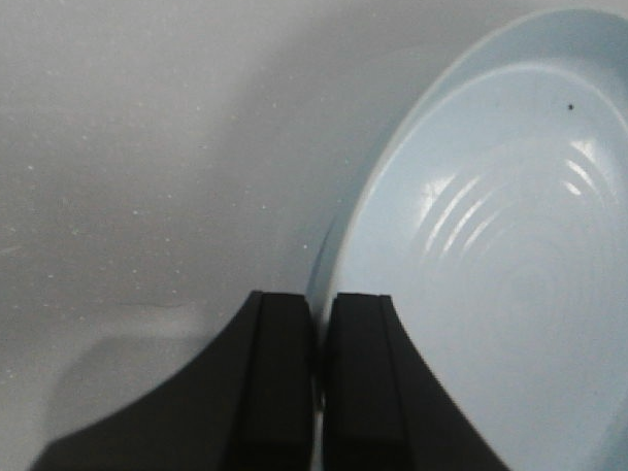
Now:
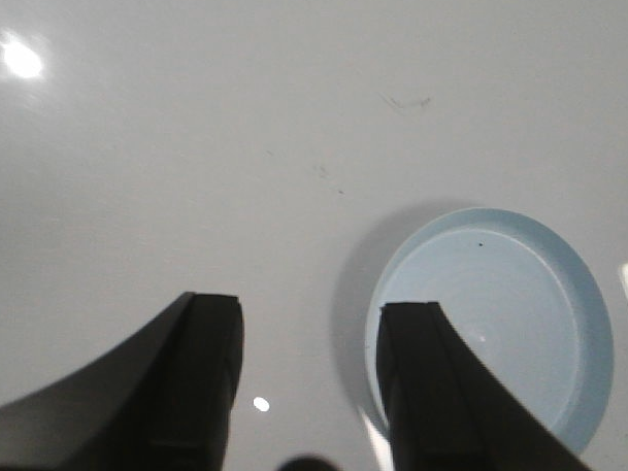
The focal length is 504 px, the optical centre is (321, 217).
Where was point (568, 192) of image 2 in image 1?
out of view
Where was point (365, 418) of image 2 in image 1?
hidden
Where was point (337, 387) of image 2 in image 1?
hidden
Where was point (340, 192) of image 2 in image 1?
out of view
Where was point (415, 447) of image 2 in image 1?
on the gripper
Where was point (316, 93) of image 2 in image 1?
out of view
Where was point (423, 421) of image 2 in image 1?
on the gripper
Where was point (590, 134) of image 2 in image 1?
out of view
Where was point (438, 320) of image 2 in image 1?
on the gripper
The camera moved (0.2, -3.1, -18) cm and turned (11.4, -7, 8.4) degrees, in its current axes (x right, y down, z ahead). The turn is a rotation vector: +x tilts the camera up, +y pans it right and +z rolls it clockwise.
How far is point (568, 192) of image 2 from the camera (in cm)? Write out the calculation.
Match in image 1: out of view, so can't triangulate
Depth ≈ 38.5 cm
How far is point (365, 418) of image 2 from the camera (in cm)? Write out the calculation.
Match in image 1: hidden, so can't triangulate
Depth ≈ 31.8 cm
